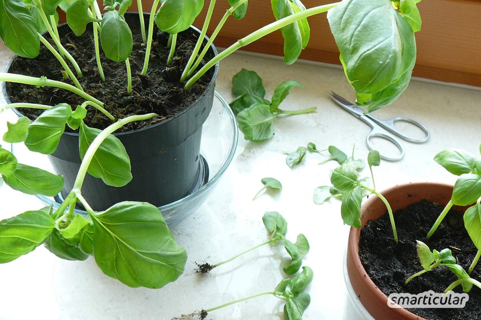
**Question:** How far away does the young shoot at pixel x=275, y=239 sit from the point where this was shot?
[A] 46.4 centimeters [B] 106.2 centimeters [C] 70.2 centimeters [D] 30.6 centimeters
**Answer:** A

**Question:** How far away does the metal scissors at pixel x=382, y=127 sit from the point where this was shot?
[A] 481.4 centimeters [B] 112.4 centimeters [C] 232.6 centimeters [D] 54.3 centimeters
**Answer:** D

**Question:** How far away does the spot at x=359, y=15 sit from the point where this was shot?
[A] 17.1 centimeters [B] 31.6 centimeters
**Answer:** B

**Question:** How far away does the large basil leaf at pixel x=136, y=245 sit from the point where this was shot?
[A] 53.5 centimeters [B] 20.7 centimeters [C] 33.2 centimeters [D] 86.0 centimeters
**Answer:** C

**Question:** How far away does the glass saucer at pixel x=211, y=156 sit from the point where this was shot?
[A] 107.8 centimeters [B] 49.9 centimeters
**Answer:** B

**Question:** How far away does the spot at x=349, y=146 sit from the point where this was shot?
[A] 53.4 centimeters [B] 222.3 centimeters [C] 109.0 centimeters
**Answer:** A

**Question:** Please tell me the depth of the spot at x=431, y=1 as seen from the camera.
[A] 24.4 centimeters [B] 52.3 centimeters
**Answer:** B

